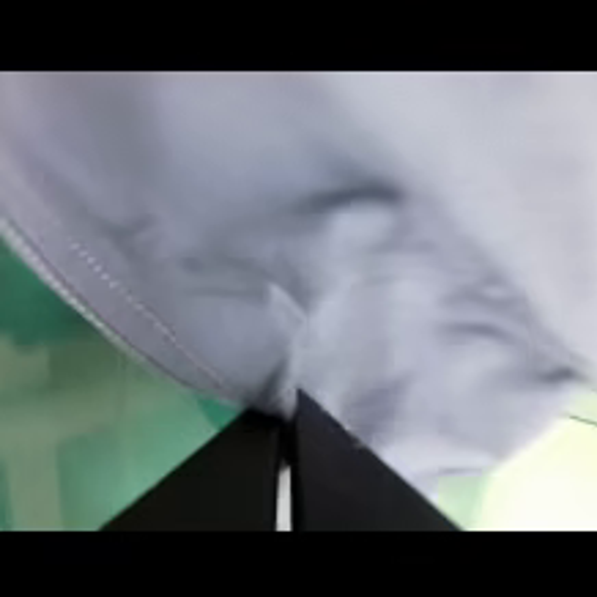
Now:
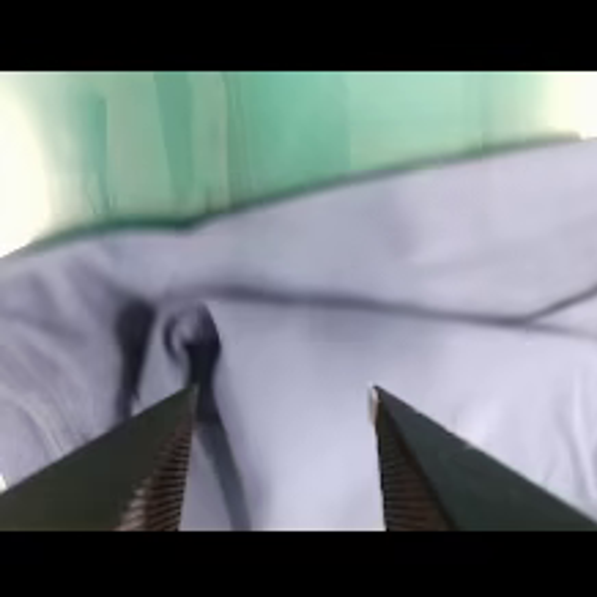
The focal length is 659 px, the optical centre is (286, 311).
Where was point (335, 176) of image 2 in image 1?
out of view
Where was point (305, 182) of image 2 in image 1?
out of view
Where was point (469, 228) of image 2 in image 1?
out of view
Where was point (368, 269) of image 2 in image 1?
out of view
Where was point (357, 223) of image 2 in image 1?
out of view
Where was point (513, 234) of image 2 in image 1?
out of view
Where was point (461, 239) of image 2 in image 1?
out of view
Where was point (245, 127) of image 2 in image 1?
out of view
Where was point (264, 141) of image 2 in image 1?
out of view
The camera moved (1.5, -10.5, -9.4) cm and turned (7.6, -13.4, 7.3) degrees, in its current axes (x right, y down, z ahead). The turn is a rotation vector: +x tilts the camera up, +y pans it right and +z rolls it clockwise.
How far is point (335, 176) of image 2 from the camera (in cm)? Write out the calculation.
In image 1: out of view, so can't triangulate
Estimated depth ≈ 28.5 cm
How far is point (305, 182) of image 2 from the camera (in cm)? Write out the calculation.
In image 1: out of view, so can't triangulate
Estimated depth ≈ 28.1 cm
